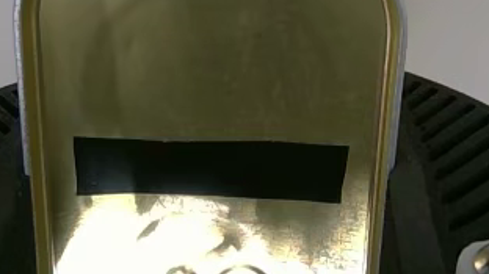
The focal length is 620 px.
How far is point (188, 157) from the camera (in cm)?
9.0
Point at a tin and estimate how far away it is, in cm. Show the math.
Position in the image: (207, 33)
Edges: (25, 162), (392, 162)
Size in the image = 392 - 25 = 367 px
Real size ~ 5.3 cm
Distance = focal length * real size / size in the image = 620 * 5.3 / 367 = 9.0 cm
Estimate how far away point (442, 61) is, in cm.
20.4
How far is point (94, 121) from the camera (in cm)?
8.9
